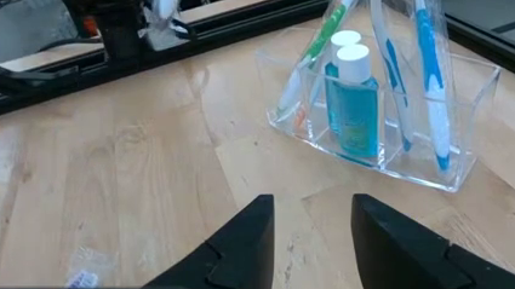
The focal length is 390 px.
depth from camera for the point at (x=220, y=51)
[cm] Approximately 53.4 centimetres.
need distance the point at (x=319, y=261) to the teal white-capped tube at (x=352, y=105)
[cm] They're about 11.4 centimetres apart.
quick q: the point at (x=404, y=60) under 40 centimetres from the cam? Yes.
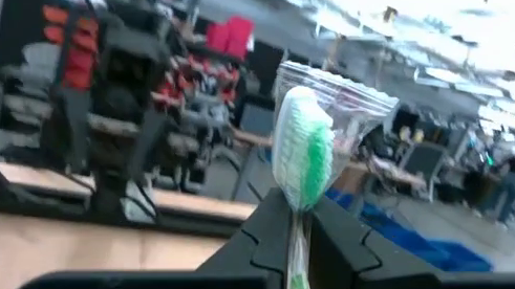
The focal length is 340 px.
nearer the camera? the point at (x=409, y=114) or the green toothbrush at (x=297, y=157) Pretty sure it's the green toothbrush at (x=297, y=157).
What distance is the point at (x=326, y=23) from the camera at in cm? I'd estimate 485.5 centimetres.
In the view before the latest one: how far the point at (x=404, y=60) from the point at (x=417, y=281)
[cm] Looks like 25.1 centimetres.
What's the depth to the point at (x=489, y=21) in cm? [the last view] 416.7 centimetres or so.
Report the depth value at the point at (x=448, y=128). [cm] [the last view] Maybe 535.2 centimetres.
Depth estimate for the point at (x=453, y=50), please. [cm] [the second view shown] About 489.7 centimetres.
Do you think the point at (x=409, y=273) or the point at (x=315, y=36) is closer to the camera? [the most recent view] The point at (x=409, y=273) is closer.
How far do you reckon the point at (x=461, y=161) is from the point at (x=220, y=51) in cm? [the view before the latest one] Straight line: 34.4 centimetres.
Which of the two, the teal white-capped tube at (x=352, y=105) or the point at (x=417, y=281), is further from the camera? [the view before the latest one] The teal white-capped tube at (x=352, y=105) is the farther one.
